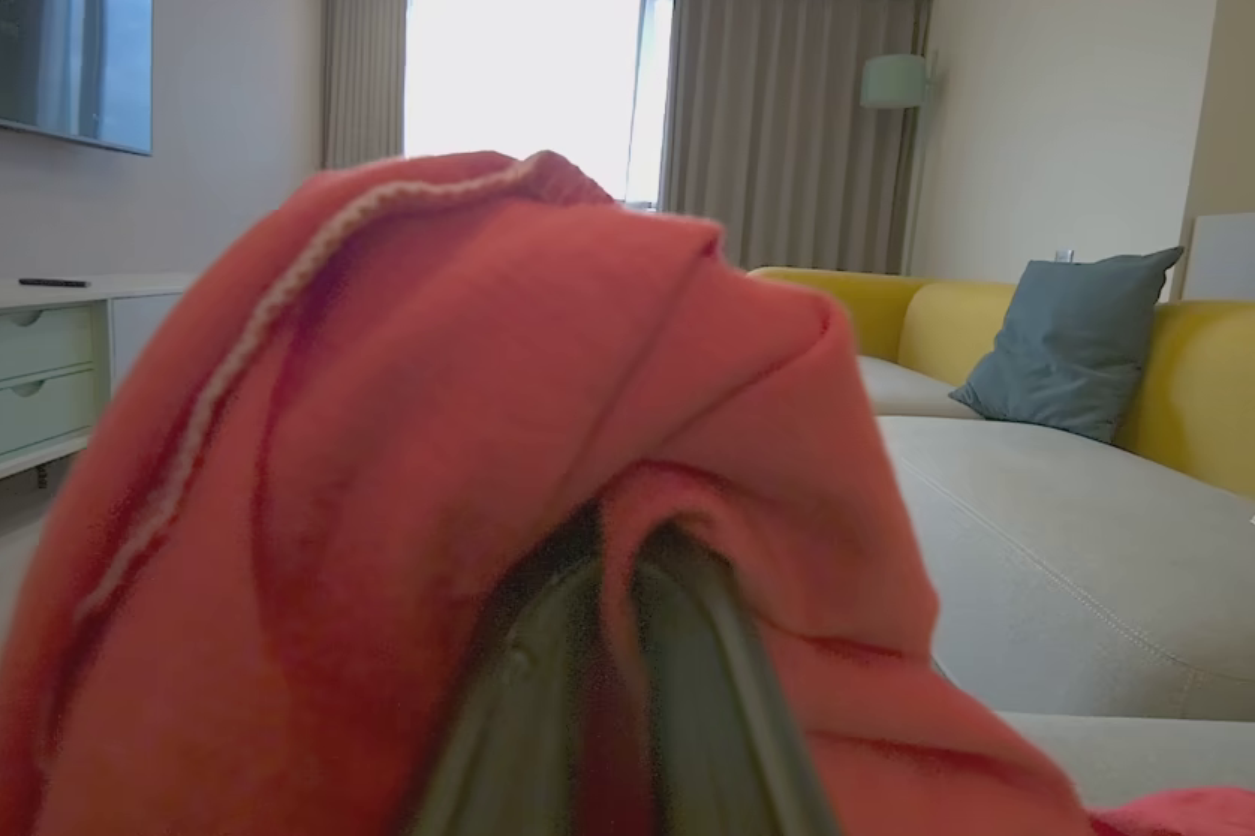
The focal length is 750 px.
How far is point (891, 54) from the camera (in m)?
3.59
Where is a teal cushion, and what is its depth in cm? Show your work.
Location: (1056, 375)
Endpoints: (1009, 308), (1146, 354)
Size in the image = √((1146 − 1009)² + (354 − 308)²) = 145 px
Actual size ≈ 31.9 cm
Distance = focal length × actual size ÷ size in the image = 750 × 31.9 ÷ 145 = 165.0 cm
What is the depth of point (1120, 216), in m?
2.09
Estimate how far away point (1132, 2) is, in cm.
212.0
